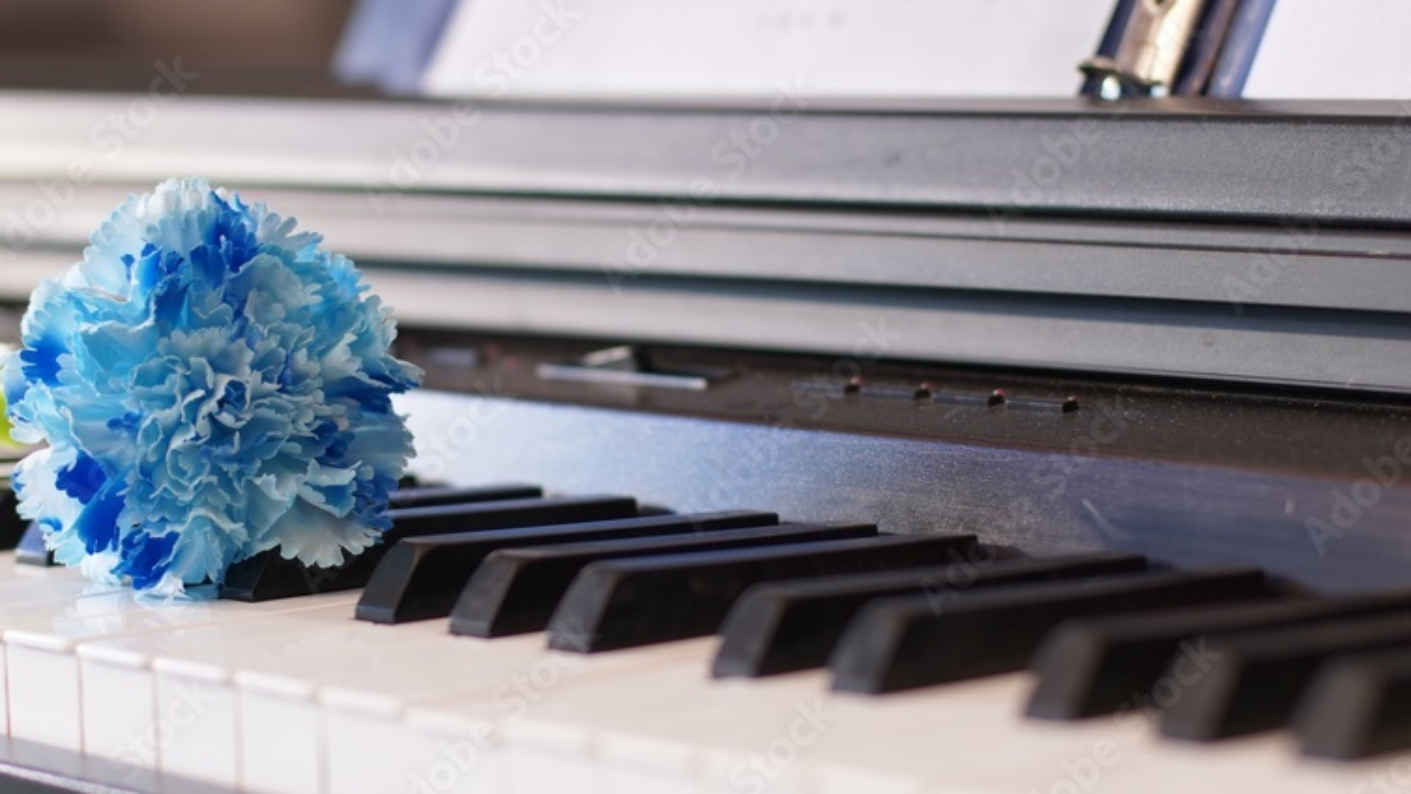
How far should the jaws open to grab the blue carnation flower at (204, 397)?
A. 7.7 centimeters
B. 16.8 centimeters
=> A
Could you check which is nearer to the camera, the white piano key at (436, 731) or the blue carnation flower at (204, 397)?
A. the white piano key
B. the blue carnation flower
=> A
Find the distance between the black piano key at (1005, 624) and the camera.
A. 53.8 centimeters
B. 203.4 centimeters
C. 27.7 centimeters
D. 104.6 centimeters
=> A
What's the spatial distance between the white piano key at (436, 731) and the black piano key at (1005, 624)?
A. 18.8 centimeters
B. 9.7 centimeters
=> B
